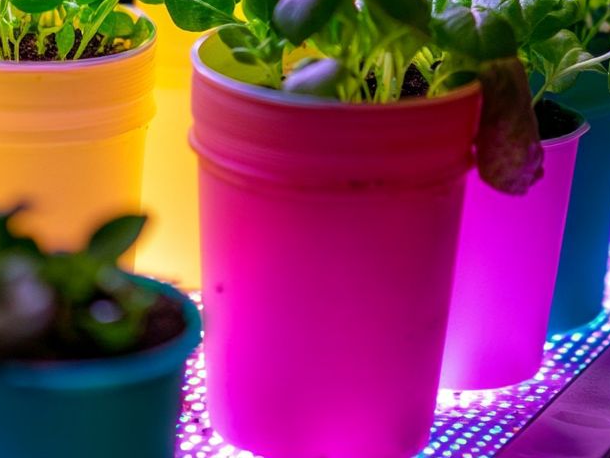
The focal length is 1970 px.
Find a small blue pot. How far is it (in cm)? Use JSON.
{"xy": [588, 205], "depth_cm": 71.4}
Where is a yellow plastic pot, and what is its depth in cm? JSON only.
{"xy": [172, 161], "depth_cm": 71.2}
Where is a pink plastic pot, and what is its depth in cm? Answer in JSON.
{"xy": [508, 276], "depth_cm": 66.5}
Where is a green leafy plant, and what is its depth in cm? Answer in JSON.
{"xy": [345, 18], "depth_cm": 60.2}
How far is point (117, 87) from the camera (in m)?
0.640
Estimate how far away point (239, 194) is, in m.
0.598
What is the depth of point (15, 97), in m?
0.623
